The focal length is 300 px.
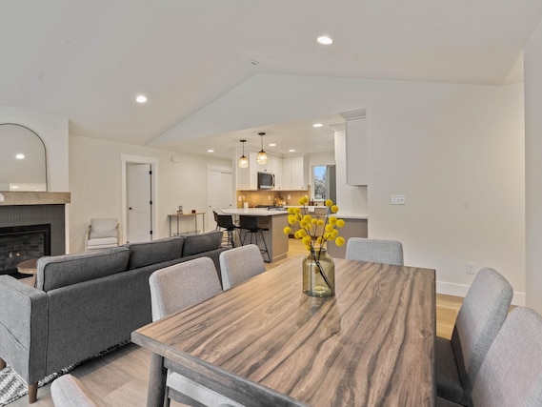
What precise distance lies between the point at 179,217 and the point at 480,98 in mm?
6268

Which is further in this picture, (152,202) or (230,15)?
(152,202)

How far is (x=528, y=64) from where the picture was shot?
2.24 m

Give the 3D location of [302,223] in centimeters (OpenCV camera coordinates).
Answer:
(15, 10, 149)

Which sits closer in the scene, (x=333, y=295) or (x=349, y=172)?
(x=333, y=295)

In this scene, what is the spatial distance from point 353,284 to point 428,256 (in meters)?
2.52

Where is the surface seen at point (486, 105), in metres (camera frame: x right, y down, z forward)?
(2.33, -1.07, 3.35)

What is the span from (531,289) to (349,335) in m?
2.13

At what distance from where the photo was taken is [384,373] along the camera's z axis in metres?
0.83

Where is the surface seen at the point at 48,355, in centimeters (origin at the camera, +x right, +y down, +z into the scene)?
(-138, 93, 179)

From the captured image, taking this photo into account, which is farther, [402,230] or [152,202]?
[152,202]

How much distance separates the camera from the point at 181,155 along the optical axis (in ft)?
24.3

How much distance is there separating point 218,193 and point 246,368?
317 inches

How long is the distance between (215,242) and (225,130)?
274 cm

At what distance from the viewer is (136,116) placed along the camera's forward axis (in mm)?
5275

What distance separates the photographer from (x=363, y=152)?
13.5 feet

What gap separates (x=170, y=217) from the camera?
7.17 meters

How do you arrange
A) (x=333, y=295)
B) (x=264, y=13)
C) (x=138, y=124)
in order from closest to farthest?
(x=333, y=295), (x=264, y=13), (x=138, y=124)

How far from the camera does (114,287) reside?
2.14m

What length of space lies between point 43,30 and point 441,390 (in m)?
4.38

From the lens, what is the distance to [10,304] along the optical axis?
182 cm

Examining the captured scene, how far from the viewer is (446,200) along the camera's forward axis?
3556 mm

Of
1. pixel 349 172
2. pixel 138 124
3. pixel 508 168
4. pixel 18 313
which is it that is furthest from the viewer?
pixel 138 124
